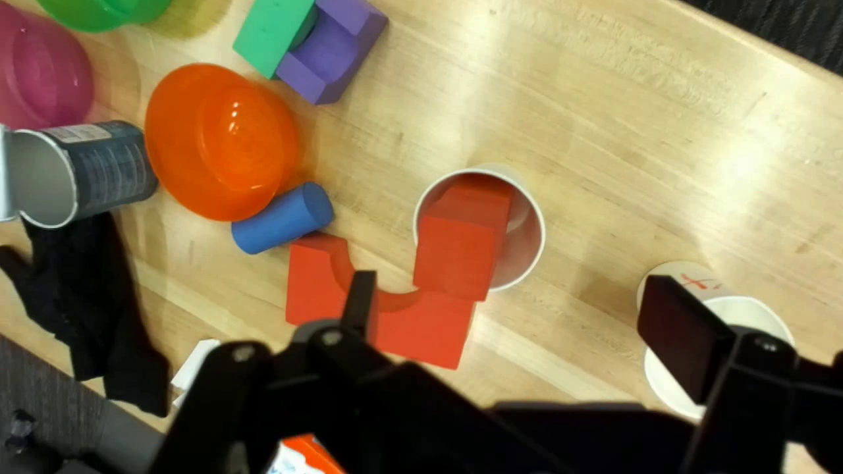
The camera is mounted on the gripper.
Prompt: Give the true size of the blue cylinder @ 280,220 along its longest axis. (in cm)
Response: close to 8.2 centimeters

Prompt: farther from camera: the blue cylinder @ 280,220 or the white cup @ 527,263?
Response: The farther one is the blue cylinder.

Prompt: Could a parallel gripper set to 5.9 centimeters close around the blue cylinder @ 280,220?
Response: yes

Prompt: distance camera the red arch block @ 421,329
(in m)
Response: It's roughly 0.380 meters from the lens.

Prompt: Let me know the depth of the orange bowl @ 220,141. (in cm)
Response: 41.1 centimeters, roughly.

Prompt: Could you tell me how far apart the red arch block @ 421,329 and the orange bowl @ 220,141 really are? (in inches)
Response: I'd say 9.1 inches.

